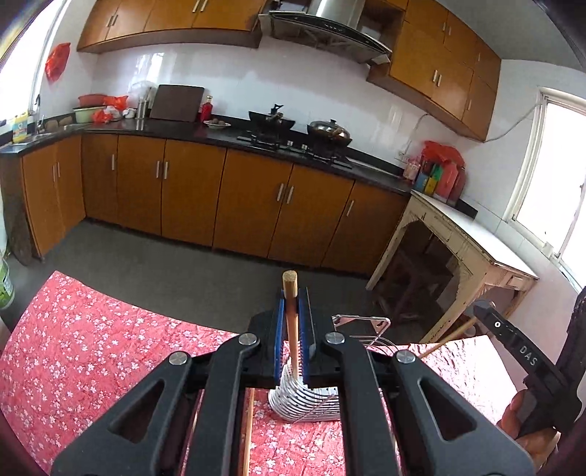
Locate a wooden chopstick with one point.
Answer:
(291,319)

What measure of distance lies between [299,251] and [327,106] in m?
1.117

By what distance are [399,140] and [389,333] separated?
1523 millimetres

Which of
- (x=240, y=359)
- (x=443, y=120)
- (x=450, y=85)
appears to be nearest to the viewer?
(x=240, y=359)

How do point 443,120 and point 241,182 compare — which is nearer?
point 241,182

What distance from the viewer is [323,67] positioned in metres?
1.341

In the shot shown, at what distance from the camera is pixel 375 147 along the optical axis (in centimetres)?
168.1

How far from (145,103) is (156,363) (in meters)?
1.873

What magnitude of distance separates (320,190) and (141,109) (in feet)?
5.048

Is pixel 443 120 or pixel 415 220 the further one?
pixel 443 120

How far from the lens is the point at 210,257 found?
141.8cm

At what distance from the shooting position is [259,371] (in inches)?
2.50

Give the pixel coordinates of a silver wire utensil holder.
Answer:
(311, 403)

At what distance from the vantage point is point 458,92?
1.092 m

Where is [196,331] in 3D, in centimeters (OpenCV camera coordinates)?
(-15.7, 15.4, 32.4)

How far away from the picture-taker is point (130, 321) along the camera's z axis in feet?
0.937

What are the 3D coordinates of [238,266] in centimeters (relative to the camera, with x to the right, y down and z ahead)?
(-35.2, 18.2, 143.7)

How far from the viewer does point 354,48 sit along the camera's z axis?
1.055 metres

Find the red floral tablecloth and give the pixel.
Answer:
(91,347)

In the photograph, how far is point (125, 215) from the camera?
1.244 m
